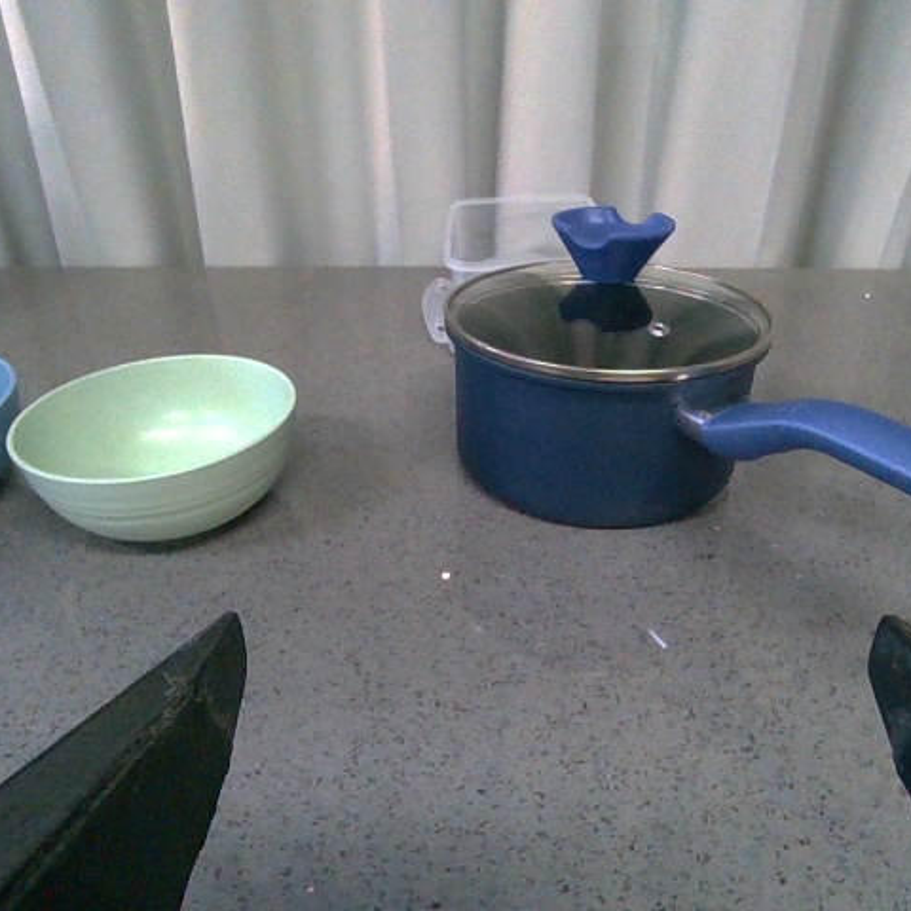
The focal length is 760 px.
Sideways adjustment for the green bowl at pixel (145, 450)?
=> left 7.9 inches
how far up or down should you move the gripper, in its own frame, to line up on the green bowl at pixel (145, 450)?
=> down 5.5 inches
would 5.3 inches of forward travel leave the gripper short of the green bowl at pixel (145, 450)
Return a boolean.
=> true
